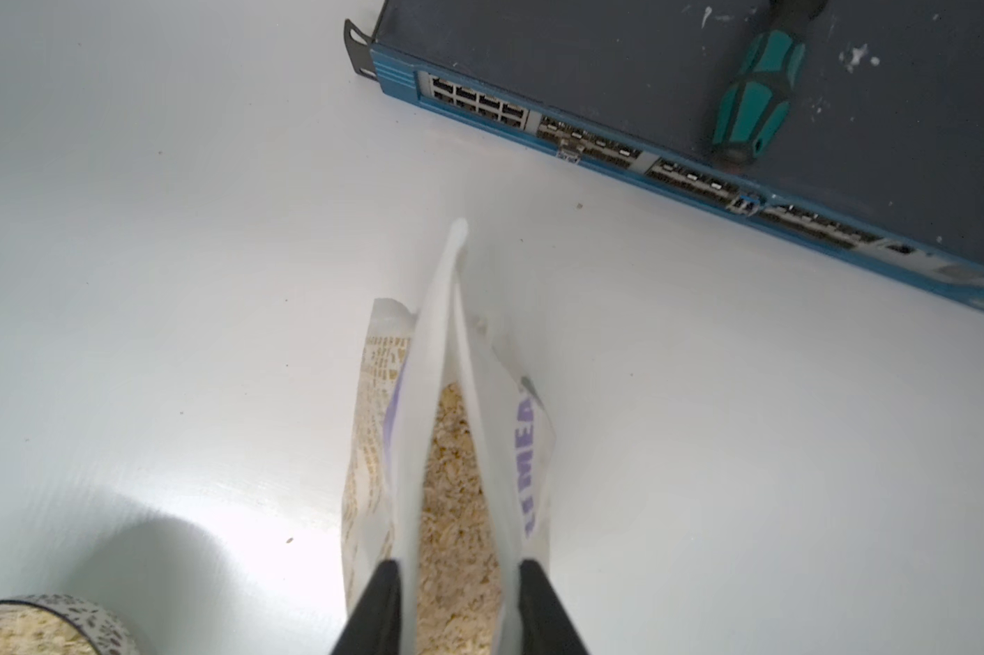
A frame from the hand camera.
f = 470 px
**Question:** which way to nudge the arm for the green-handled screwdriver located at (753, 106), left or right
Return JSON.
**Answer:** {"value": "right"}

**Question:** tell me up or down in the wrist image to point at the green-handled screwdriver located at (753, 106)
Return JSON.
**Answer:** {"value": "up"}

